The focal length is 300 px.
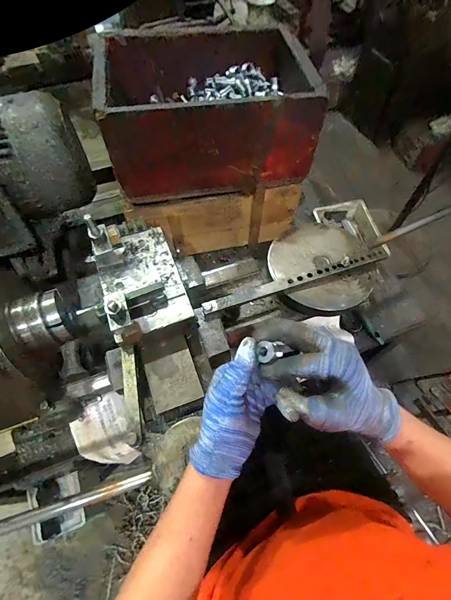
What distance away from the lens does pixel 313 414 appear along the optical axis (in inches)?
9.79

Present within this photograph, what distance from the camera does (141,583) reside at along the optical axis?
0.792ft

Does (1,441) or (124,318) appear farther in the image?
(1,441)

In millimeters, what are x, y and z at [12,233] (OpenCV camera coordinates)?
(-357, -109, 531)

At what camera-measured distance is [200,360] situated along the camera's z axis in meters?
0.445

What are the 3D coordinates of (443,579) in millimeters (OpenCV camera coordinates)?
(162, 208, 203)

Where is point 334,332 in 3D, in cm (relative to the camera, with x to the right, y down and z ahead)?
(21.9, 6.8, 59.7)

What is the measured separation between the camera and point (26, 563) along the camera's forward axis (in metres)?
1.028

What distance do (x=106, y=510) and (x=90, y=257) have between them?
3.388 ft

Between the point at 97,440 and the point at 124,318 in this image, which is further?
the point at 97,440

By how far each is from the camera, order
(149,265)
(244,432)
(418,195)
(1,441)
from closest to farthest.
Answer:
(244,432), (149,265), (1,441), (418,195)

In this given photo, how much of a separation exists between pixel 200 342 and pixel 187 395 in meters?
0.086

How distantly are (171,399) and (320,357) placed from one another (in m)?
0.227

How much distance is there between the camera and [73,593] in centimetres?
95.6

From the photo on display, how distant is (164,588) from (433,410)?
634 millimetres

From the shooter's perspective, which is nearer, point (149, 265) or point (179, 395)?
point (179, 395)

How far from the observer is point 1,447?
529mm

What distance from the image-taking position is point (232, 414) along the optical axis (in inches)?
10.48

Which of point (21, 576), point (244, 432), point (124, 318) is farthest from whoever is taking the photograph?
point (21, 576)

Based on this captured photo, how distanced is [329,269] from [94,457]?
21.44 inches

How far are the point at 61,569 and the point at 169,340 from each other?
3.693 feet

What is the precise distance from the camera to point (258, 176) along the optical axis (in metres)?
0.575

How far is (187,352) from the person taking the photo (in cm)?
44.3
